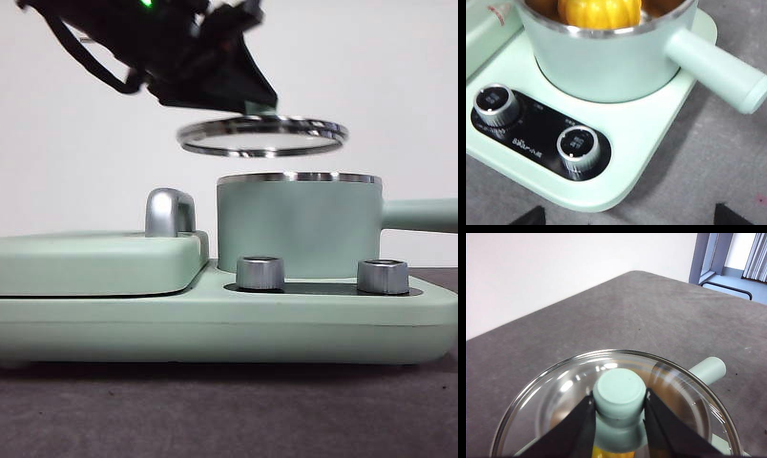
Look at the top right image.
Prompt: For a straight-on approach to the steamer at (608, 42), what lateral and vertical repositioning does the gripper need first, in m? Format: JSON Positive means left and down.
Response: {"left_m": 0.015, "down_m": -0.048}

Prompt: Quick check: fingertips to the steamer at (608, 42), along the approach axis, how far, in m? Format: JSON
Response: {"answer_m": 0.144}

